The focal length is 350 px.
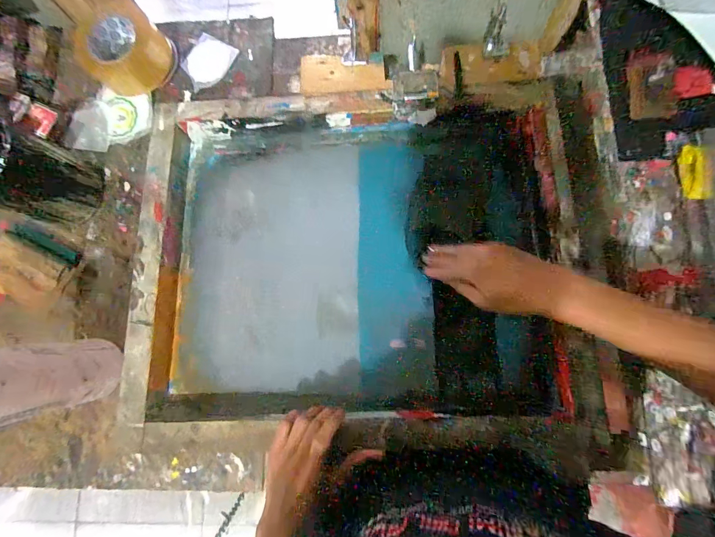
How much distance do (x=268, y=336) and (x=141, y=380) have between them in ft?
0.514

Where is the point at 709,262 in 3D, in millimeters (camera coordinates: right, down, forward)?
(455, -8, 453)

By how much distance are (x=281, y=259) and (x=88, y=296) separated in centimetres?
30.3

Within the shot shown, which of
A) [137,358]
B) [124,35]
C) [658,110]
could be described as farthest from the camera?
[124,35]

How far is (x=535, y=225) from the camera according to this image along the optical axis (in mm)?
449

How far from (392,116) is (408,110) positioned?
2.4 centimetres

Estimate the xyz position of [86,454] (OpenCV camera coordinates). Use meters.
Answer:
(-0.380, 0.260, 0.491)

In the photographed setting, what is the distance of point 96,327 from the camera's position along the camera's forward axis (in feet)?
1.715

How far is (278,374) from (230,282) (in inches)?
5.74

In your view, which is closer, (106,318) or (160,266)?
(160,266)

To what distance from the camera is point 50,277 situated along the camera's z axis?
0.512m

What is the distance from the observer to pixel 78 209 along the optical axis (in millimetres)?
518

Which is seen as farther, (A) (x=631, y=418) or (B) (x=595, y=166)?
(B) (x=595, y=166)

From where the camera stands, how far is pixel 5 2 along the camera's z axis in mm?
519

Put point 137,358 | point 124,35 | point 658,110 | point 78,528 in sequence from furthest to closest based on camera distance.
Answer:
1. point 78,528
2. point 124,35
3. point 658,110
4. point 137,358

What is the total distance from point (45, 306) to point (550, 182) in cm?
72.2

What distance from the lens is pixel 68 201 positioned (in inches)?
19.85

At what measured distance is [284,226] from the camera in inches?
20.05

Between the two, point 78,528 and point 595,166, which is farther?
point 78,528

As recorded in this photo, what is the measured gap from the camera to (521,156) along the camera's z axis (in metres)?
0.466

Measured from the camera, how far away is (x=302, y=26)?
126.6 cm

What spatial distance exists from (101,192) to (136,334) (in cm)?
24.9

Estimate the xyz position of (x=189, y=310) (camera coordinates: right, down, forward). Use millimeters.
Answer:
(-228, 57, 476)
